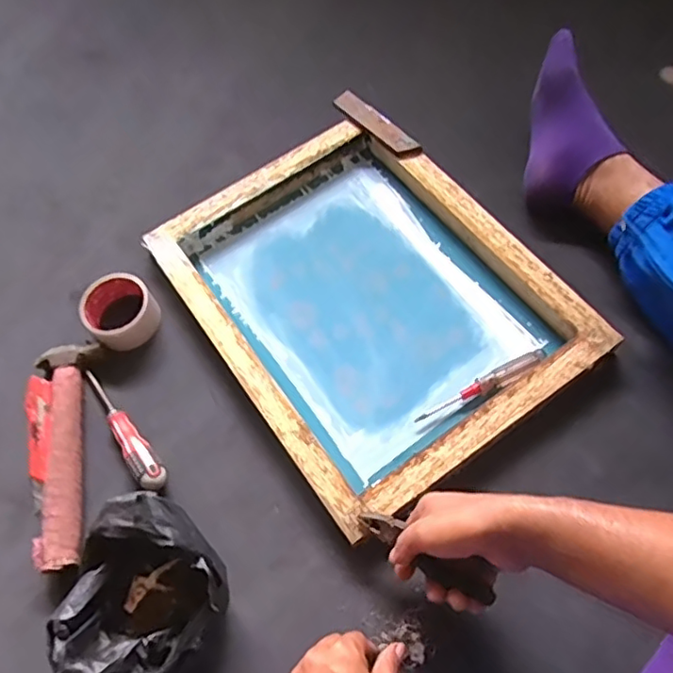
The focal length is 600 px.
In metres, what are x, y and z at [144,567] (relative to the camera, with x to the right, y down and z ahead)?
(-0.196, 0.236, 0.610)

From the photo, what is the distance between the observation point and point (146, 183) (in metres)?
0.863

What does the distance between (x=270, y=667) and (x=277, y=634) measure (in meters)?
0.030

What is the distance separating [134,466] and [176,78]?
0.620 m

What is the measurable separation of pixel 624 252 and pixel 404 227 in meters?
0.267

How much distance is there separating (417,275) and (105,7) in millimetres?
730

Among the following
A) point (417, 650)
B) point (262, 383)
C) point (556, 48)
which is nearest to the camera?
point (417, 650)

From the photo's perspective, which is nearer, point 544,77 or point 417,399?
point 417,399

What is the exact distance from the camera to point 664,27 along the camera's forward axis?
142.7cm

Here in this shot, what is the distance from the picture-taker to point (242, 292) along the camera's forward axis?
0.770 metres

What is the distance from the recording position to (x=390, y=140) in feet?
2.662

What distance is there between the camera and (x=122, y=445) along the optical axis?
673 millimetres

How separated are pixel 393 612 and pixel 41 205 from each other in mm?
716

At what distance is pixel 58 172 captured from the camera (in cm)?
88.3

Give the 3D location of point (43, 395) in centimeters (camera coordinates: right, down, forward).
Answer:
(-35.0, 7.1, 71.4)

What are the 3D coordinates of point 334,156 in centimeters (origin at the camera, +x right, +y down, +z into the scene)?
(-0.3, -25.4, 84.4)

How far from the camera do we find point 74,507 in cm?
64.1

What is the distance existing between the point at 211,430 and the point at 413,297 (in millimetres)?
289

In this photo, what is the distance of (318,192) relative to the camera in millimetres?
828

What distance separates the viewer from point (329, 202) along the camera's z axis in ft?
2.677

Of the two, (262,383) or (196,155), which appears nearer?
(262,383)

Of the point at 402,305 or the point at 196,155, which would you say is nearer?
the point at 402,305

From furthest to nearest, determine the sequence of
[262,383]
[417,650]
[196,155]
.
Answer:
[196,155] → [262,383] → [417,650]
